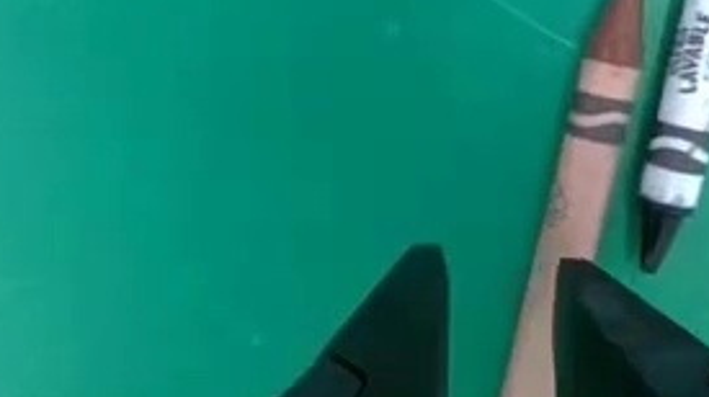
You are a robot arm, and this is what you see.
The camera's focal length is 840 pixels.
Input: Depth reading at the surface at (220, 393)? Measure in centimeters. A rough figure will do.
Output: 14 cm
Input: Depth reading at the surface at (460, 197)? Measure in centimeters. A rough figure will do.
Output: 13 cm
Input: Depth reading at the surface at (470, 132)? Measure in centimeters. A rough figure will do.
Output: 12 cm
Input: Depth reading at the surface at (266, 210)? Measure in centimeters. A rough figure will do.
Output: 13 cm
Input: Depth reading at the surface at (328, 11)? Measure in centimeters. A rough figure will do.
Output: 12 cm
